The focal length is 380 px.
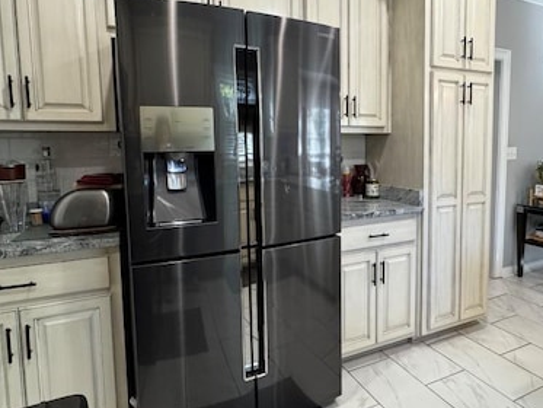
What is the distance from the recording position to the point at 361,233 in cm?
215

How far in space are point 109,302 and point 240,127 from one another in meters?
0.95

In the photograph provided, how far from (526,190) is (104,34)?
3.67 meters

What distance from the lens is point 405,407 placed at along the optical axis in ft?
6.27

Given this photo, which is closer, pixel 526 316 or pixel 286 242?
pixel 286 242

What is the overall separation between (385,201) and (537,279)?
211cm

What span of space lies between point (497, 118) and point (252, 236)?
2.73m

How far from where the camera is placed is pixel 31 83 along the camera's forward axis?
5.90 feet

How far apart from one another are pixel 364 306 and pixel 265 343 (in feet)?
2.48

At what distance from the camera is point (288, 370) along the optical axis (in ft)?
5.95

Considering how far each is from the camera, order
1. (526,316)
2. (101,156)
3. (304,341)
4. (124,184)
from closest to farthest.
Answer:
(124,184)
(304,341)
(101,156)
(526,316)

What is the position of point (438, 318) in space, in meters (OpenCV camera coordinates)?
(1.13, 0.75, 2.44)

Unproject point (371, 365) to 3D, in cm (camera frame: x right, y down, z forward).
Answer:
(63, 97, 229)

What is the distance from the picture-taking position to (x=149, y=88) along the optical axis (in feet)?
4.75

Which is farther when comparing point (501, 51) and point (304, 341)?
point (501, 51)

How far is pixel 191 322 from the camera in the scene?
1.62 meters

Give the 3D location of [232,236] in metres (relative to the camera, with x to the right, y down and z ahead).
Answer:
(-0.15, 0.13, 1.63)

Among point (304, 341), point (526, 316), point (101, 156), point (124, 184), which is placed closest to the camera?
point (124, 184)

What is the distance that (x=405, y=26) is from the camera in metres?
2.26

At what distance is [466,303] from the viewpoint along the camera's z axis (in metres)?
2.50

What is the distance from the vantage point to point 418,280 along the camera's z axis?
7.74 ft

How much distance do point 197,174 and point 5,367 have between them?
1.06 metres

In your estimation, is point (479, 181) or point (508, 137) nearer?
point (479, 181)
